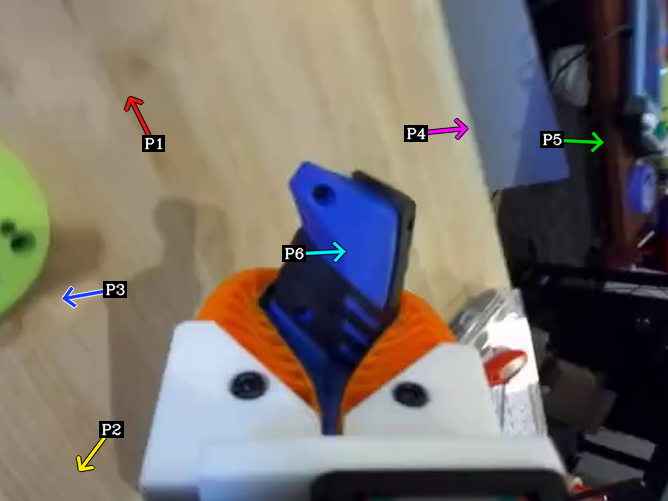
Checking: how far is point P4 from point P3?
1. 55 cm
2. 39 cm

2

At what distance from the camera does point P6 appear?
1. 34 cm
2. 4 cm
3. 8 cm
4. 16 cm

4

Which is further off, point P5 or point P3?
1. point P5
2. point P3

1

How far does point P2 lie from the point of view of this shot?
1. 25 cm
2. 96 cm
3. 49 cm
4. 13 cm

1

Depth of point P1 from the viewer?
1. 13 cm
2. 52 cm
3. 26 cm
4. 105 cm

3

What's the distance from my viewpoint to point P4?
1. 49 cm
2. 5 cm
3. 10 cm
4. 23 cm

1

